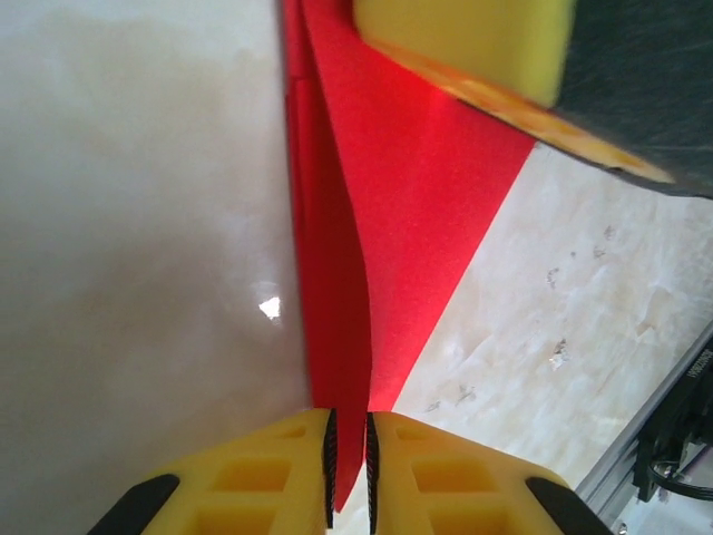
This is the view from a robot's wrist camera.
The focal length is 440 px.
Prompt: I need to know which is nearer the camera, the surface at (104, 484) or the surface at (625, 313).
(a) the surface at (104, 484)
(b) the surface at (625, 313)
Response: (a)

Prompt: What's the distance from my viewpoint to the surface at (139, 166)?
(a) 11.7 cm
(b) 6.8 cm
Response: (b)

Prompt: Say the depth of the surface at (412, 359).
(a) 12.1 cm
(b) 24.5 cm
Response: (a)

Prompt: Depth reading at the surface at (487, 372)?
(a) 14.9 cm
(b) 7.6 cm
(c) 10.6 cm
Response: (a)

Prompt: distance from camera to the surface at (225, 489)?
(a) 6.8 cm
(b) 4.1 cm
Response: (a)

Prompt: From the surface at (139, 166), how far is the surface at (104, 484)?
(a) 5.6 cm
(b) 10.4 cm
(c) 19.3 cm
Response: (a)

Prompt: Find the depth of the surface at (35, 350).
(a) 23.4 cm
(b) 6.5 cm
(c) 12.4 cm
Response: (b)

Prompt: Give an estimate of the distance between the surface at (35, 350) and the surface at (412, 359).
(a) 12.8 cm
(b) 4.0 cm
(c) 8.7 cm
(d) 5.9 cm
Response: (c)

